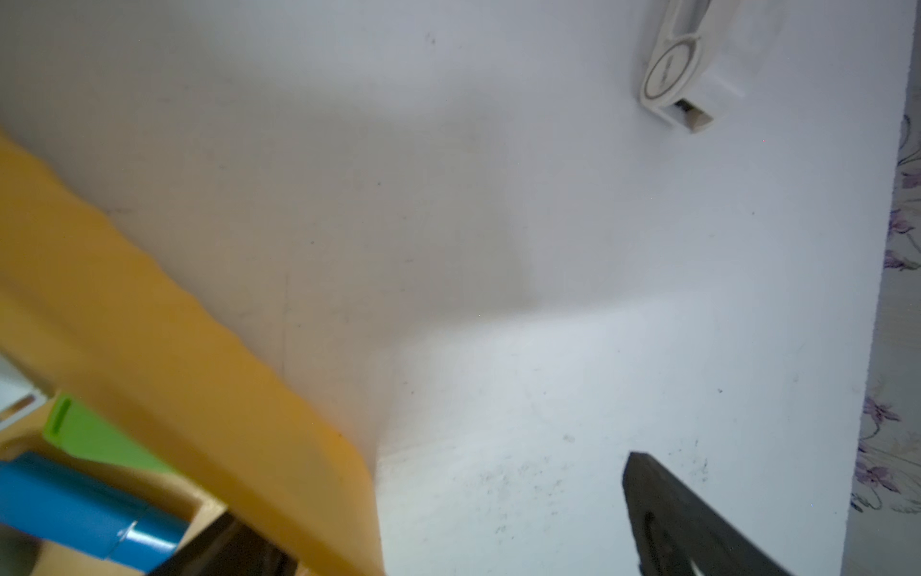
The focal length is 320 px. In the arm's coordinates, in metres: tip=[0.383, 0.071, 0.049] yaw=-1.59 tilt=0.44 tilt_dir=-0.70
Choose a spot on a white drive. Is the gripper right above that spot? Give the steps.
White drive: pixel (688, 69)
Going straight down, the gripper lands at: (433, 403)
Error right in the picture ≈ 0.094 m
Error up in the picture ≈ 0.124 m
Picture right, in the arm's axes = (cos(yaw), sin(yaw)) = (cos(-1.59), sin(-1.59)) = (-0.019, -1.000)
Picture up, in the arm's axes = (-sin(yaw), cos(yaw)) = (1.000, -0.019)
Move = error right * picture right + error up * picture up = 0.094 * (-0.019, -1.000) + 0.124 * (1.000, -0.019) = (0.122, -0.096) m
Target = tip + move = (0.383, 0.071) + (0.122, -0.096) = (0.505, -0.025) m
Length of the move = sqrt(0.122^2 + (-0.096)^2) = 0.155 m
Lined up (within 0.02 m)? 0.155 >= 0.02, so no
